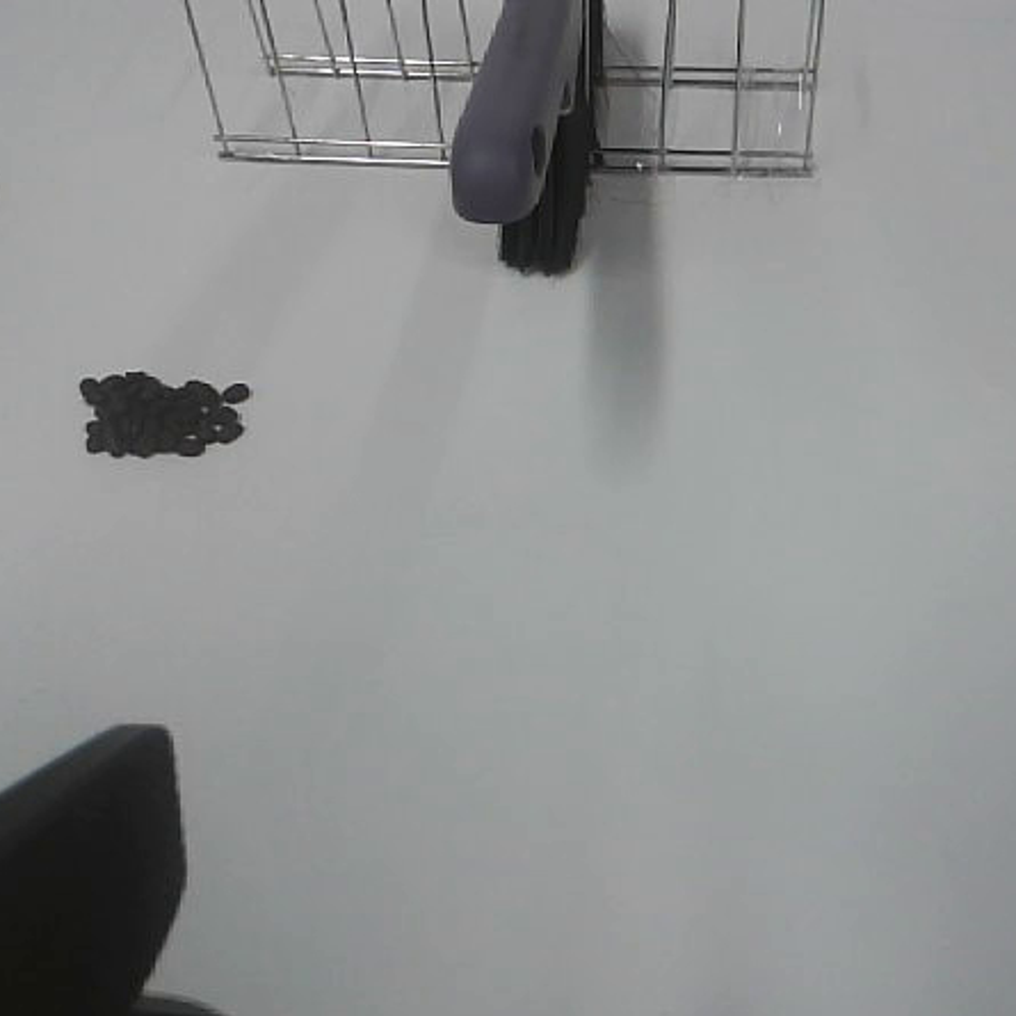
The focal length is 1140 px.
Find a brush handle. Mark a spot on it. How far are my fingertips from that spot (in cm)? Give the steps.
Where the fingertips would meet: pixel (641, 805), depth: about 12.0 cm
Brush handle: pixel (530, 67), depth: about 37.9 cm
Forward = object depth - fingertip depth = 37.9 - 12.0 = 25.9 cm
Right of the fingertips: about -3.6 cm
Down from the fingertips: about -17.7 cm
Straight-line distance = sqrt(forward^2 + right^2 + down^2) = sqrt(25.9^2 + (-3.6)^2 + (-17.7)^2) = 31.6 cm
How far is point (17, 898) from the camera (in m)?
0.090
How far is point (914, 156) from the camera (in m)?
0.585
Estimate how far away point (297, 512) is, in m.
0.438
